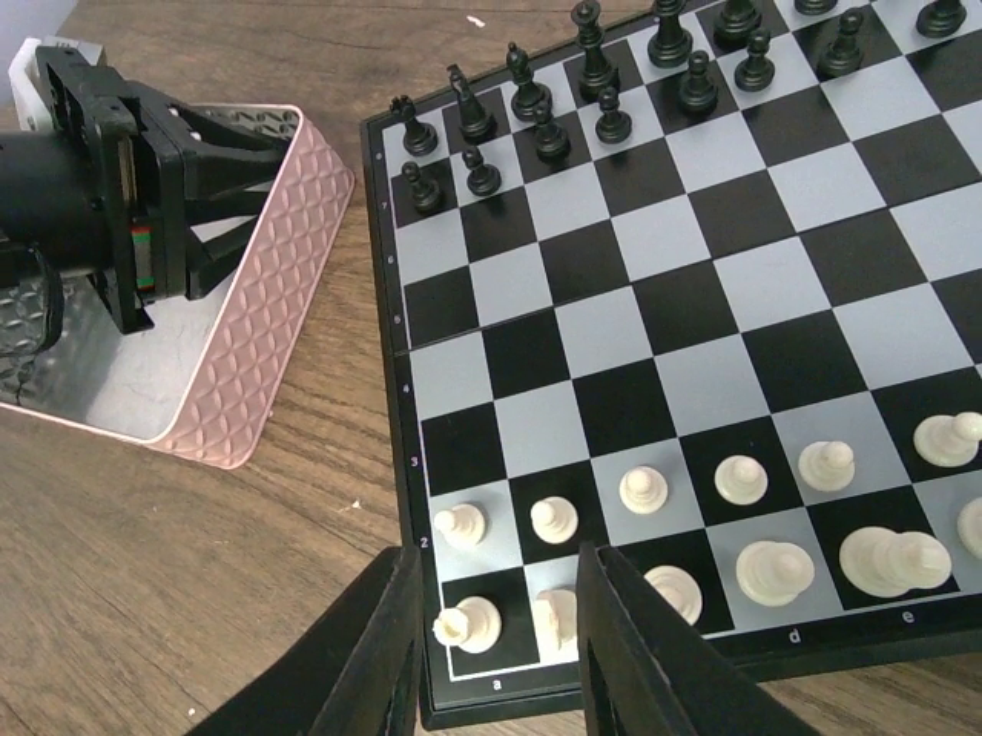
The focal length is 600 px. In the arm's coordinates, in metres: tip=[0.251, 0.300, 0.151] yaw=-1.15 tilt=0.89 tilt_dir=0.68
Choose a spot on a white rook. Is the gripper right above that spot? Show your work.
White rook: pixel (468, 623)
Where the gripper would land: (604, 607)
Gap right in the picture ≈ -0.041 m
Gap up in the picture ≈ -0.006 m
Picture right, in the arm's axes = (cos(yaw), sin(yaw)) = (cos(-1.15), sin(-1.15)) = (0.408, -0.913)
Picture up, in the arm's axes = (-sin(yaw), cos(yaw)) = (0.913, 0.408)
Move = gap right · picture right + gap up · picture up = -0.041 · (0.408, -0.913) + (-0.006) · (0.913, 0.408) = (-0.022, 0.035) m
Target = tip + move = (0.251, 0.300) + (-0.022, 0.035) = (0.229, 0.335) m
Length of the move = √((-0.022)² + 0.035²) = 0.041 m
Lined up (within 0.02 m)? 0.041 ≥ 0.02, so no
